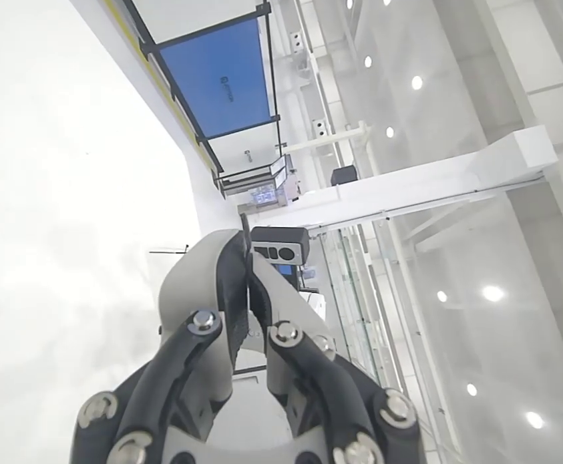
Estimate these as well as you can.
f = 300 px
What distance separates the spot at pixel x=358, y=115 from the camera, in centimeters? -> 476.6
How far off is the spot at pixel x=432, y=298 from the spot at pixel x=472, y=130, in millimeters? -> 2210
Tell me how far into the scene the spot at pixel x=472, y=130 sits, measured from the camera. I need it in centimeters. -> 330.2
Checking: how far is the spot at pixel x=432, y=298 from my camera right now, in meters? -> 4.371
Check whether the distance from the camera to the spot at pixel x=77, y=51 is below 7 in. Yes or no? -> no
